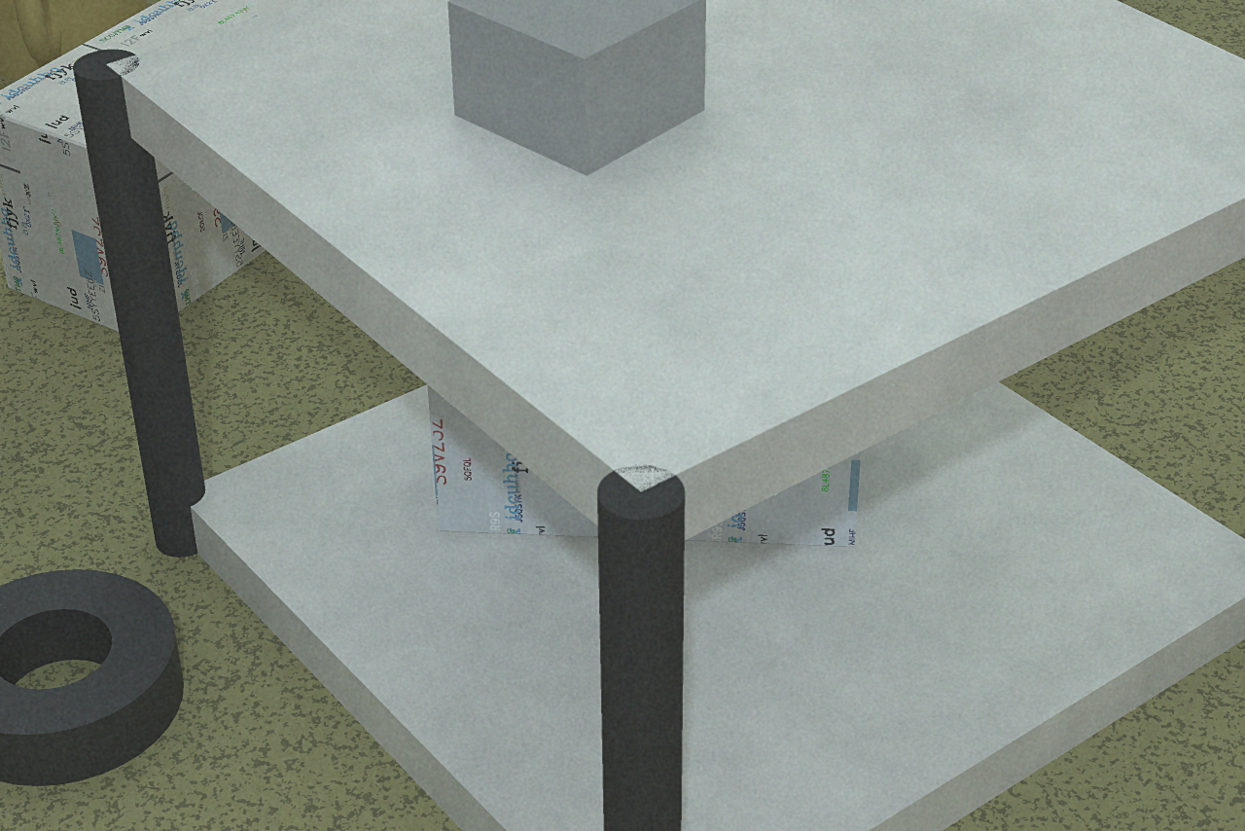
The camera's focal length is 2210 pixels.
Is the separation between the block seen at 578,72 and the camera under 200 millimetres? Answer in JSON. -> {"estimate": false}
Is the separation between point 1107,492 and the camera under 500 millimetres? Answer in JSON. -> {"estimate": false}
Is the separation between point 347,505 and the camera under 500 millimetres? Answer in JSON. -> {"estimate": false}
Is the separation between point 806,236 and the camera under 200 millimetres? Answer in JSON. -> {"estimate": false}
Is the separation between point 1011,198 and the camera under 1000 millimetres? Answer in JSON. -> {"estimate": true}
